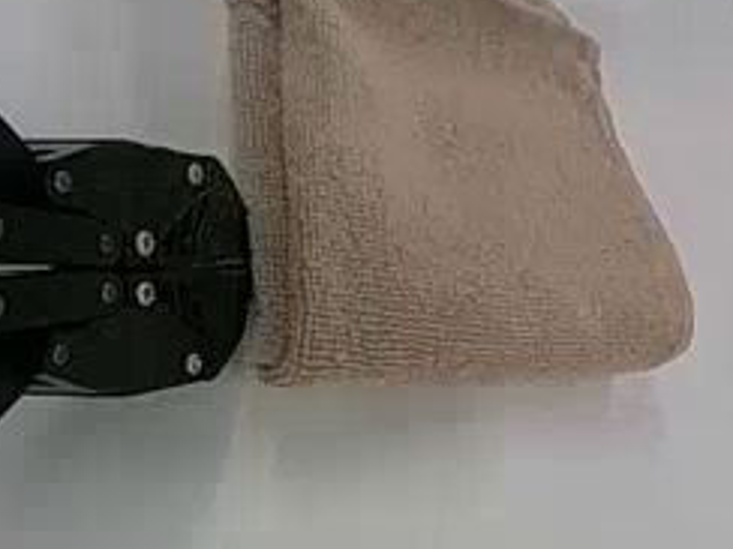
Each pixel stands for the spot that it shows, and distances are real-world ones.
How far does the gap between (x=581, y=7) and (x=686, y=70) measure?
0.111 meters

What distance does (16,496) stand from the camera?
182 millimetres

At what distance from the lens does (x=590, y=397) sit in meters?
0.285

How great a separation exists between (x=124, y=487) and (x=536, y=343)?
0.482 feet

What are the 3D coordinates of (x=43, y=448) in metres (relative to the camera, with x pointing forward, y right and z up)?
(0.188, -0.083, -0.046)

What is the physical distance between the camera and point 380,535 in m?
0.216

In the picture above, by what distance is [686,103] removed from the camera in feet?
1.455

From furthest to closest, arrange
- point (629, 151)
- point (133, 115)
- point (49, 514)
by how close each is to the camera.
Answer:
point (629, 151), point (133, 115), point (49, 514)

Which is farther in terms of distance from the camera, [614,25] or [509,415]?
[614,25]

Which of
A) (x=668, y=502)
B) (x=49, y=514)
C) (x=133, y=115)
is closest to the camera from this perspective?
(x=49, y=514)

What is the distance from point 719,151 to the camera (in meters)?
0.440

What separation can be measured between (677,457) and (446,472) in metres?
0.136

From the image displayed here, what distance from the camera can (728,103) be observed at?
47.8 centimetres

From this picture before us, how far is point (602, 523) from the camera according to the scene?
0.259m

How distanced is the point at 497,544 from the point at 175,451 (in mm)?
116

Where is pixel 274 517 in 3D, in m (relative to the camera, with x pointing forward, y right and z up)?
(0.205, -0.026, -0.073)

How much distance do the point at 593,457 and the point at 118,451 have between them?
0.184 m

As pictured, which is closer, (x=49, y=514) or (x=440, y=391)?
(x=49, y=514)

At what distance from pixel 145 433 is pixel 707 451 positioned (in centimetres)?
26.2

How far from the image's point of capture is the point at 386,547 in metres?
0.215

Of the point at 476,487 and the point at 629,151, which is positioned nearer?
the point at 476,487

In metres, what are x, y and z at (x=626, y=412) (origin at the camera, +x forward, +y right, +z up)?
(0.291, 0.122, -0.065)

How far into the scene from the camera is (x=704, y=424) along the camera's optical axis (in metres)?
0.314
